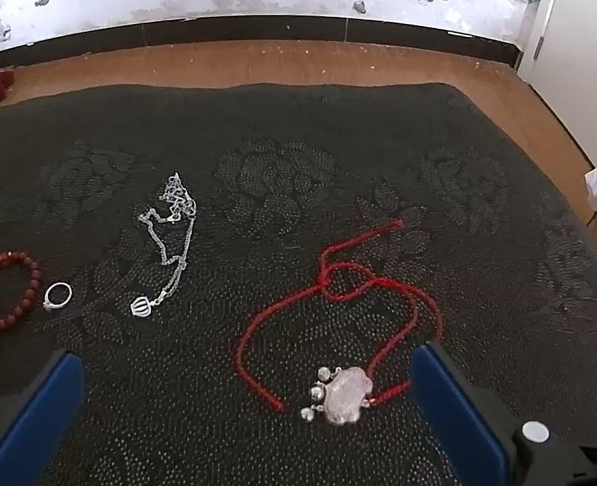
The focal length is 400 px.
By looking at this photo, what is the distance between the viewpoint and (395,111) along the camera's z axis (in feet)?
1.21

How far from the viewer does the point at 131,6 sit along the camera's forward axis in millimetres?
1206

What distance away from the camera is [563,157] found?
1.14m

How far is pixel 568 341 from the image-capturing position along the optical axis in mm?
227

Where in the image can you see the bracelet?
(4,291)

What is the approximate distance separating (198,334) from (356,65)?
4.339 ft

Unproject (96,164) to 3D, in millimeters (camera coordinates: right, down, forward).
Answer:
(-165, -66, 294)

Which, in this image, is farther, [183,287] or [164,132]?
[164,132]

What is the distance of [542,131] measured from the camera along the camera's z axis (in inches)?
47.67

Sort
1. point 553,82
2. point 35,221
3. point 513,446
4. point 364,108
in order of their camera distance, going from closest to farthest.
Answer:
point 513,446 < point 35,221 < point 364,108 < point 553,82

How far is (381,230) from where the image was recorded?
27.3cm

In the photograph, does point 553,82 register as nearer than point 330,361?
No

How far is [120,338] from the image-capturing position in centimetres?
20.7

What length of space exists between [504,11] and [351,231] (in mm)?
1640

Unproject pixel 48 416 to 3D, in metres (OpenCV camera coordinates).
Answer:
(-0.060, 0.043, 0.077)

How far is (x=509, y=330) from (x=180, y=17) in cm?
149.5

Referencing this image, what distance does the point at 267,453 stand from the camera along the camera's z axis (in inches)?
7.01

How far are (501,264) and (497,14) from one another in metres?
1.59
